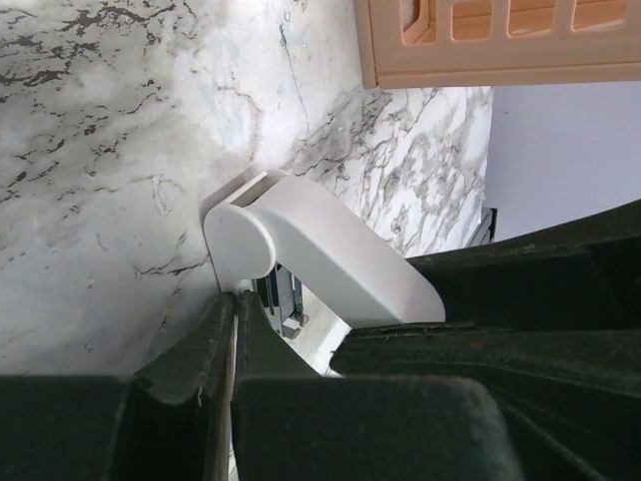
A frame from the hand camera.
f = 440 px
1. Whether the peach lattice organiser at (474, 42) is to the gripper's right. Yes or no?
Yes
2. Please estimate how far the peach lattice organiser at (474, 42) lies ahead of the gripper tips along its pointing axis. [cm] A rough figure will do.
9
